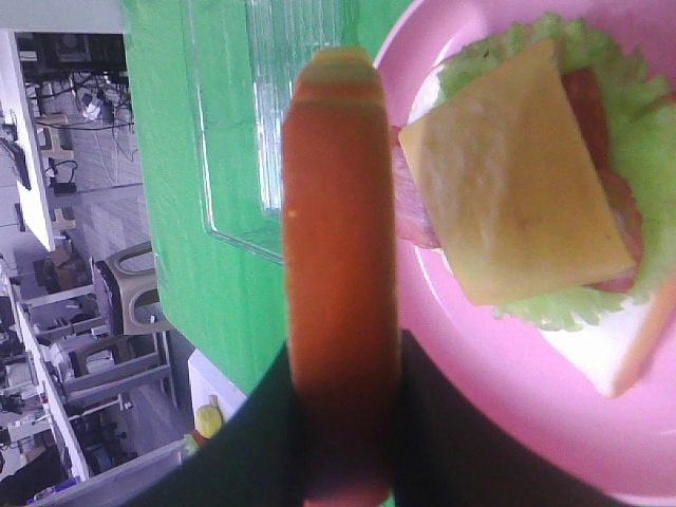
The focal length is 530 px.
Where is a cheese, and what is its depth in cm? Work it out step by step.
Location: (499, 158)
Endpoints: (473, 82), (550, 291)
Size in pixels = √((550 - 473)² + (291 - 82)²) = 223 px
Real size ≈ 8.6 cm
Depth = focal length × real size / size in pixels = 530 × 8.6 / 223 = 20.4 cm
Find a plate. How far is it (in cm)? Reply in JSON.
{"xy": [616, 444], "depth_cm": 20.3}
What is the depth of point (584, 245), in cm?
17.9
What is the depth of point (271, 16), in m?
0.368
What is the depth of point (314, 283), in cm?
8.4
